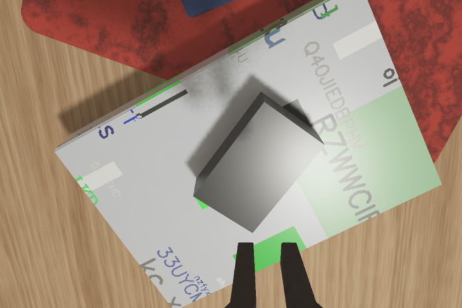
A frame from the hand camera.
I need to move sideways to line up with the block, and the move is 0.1cm to the left.
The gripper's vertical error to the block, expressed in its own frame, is 0.7cm up.
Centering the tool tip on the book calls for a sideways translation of 2.9cm to the left.
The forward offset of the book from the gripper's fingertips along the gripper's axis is 8.6cm.
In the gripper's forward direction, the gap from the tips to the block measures 6.4cm.
